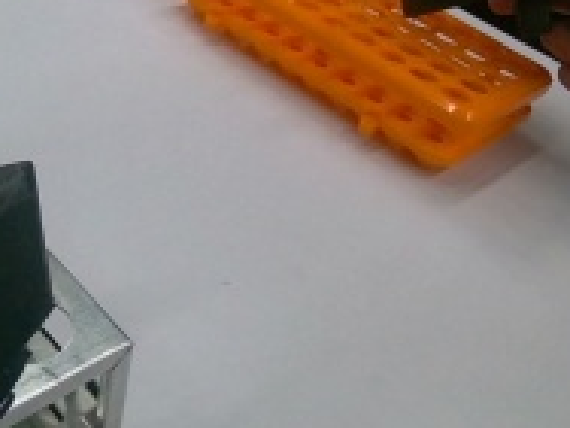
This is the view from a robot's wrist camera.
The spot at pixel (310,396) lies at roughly 24.7 centimeters from the camera.
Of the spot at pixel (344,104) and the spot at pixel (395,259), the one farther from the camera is the spot at pixel (344,104).
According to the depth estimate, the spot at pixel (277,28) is 43.3 centimeters from the camera.
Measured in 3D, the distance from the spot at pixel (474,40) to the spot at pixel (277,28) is 13.2 centimeters.
